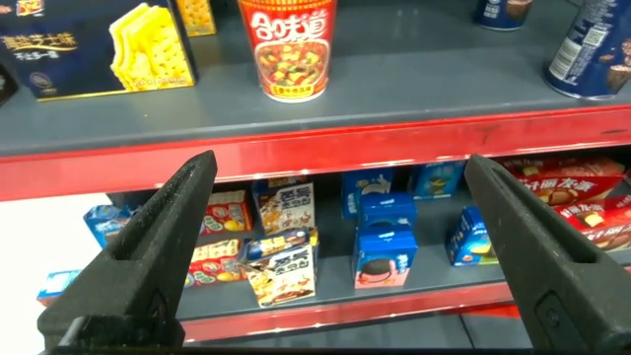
- more distant: point (149,272) or point (367,269): point (367,269)
- farther from lens, point (346,210) or point (180,73): point (346,210)
- distance from camera to point (589,41) (centimetres): 30.0
- range to point (520,98) (centimetres): 32.7
- sensor-to-point (61,185) distance (centimetres): 29.3
- spatial distance point (367,269) to point (589,41) (centimetres): 42.1
